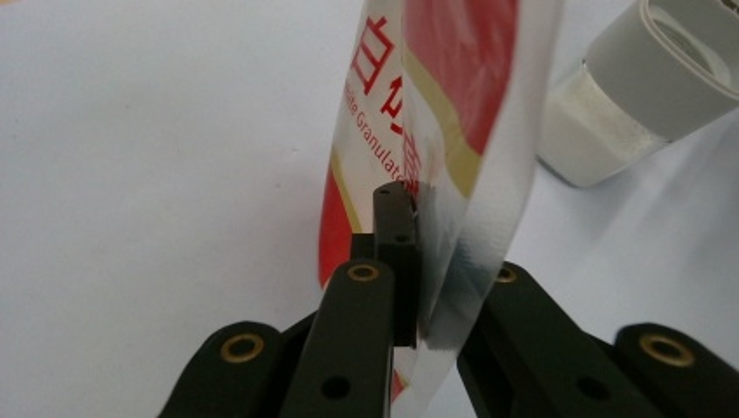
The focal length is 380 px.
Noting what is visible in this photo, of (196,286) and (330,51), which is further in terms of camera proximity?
(330,51)

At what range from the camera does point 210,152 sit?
0.204 m

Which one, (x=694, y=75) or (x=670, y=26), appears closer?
(x=694, y=75)

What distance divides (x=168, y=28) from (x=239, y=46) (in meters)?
0.042

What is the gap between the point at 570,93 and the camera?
22.8 centimetres

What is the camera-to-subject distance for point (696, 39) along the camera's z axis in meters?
0.223

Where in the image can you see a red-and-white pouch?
(445, 105)

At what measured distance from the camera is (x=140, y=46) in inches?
8.54

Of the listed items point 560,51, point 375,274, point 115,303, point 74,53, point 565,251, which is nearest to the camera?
point 375,274

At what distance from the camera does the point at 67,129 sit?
0.614 feet

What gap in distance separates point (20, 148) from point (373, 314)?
20.7 centimetres

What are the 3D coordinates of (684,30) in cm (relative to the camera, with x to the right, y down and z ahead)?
(18.7, -10.6, 22.3)

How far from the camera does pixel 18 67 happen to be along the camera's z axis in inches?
7.61

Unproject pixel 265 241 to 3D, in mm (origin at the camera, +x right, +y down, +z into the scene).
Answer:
(-53, 16, 193)

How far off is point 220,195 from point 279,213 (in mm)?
31

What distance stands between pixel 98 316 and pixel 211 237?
5.6cm

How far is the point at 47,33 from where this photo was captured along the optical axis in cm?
20.5

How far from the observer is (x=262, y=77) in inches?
9.12
